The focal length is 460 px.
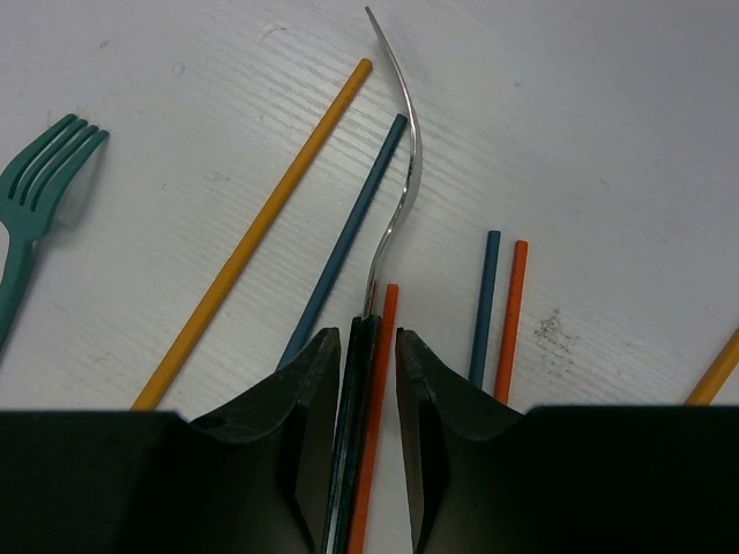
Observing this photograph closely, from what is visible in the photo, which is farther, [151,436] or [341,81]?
[341,81]

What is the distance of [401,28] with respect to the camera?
6.22 inches

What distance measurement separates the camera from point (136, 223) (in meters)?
0.17

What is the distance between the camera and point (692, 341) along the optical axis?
0.517 feet

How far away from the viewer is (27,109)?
0.17 metres

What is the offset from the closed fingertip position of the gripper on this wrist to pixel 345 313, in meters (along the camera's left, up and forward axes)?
(0.007, 0.007, 0.015)

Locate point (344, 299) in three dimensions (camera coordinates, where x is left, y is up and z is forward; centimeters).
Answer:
(0.7, -0.9, 16.4)

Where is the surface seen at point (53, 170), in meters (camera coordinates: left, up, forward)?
(0.110, 0.037, 0.159)

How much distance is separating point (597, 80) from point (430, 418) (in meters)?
0.14

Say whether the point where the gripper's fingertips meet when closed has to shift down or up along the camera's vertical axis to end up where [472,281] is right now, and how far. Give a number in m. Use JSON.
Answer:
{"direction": "up", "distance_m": 0.019}

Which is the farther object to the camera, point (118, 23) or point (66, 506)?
point (118, 23)

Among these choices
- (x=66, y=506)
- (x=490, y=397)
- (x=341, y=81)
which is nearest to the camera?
(x=66, y=506)

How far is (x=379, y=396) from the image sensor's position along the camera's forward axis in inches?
6.44

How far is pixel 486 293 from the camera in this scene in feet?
0.52

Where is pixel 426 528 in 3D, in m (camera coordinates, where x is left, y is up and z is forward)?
(-0.010, -0.043, 0.077)

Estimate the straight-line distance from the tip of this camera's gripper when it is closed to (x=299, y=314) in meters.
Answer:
0.03

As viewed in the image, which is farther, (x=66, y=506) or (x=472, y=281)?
(x=472, y=281)

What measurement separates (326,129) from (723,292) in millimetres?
150

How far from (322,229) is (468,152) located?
0.06 m

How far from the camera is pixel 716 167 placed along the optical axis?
15.4cm

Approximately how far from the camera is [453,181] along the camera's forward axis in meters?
0.16

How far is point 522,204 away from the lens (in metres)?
0.16

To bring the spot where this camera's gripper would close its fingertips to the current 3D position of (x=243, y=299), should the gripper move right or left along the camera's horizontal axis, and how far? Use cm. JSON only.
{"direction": "left", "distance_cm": 4.5}

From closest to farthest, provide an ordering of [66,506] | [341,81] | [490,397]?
[66,506] → [490,397] → [341,81]

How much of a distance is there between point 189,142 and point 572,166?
0.14 metres

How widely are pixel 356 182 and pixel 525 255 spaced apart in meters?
0.07
